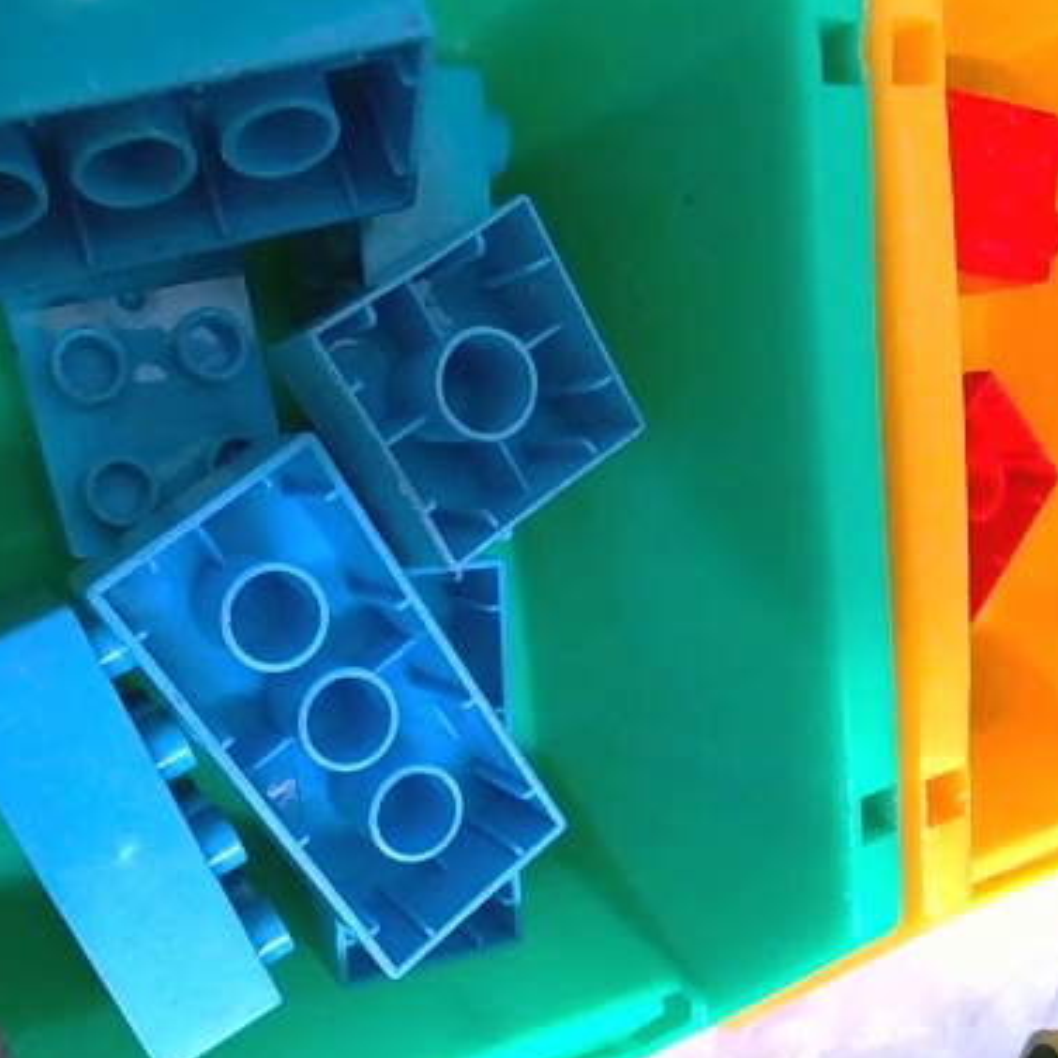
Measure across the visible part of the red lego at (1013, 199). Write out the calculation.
Actual span ≈ 3.3 cm
Opposite edges: (1007, 104), (1020, 286)
Apparent span = sqrt((1020 - 1007)^2 + (286 - 104)^2) = 182 px
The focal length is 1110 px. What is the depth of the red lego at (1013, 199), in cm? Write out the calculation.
Distance from the camera = focal length * actual span / apparent span = 1110 * 3.3 / 182 = 20.1 cm
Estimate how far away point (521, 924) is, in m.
0.181
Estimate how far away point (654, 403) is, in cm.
15.3
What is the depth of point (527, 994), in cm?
17.1
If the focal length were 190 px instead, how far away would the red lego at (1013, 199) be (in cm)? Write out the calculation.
Distance from the camera = focal length * actual span / apparent span = 190 * 3.3 / 182 = 3.4 cm
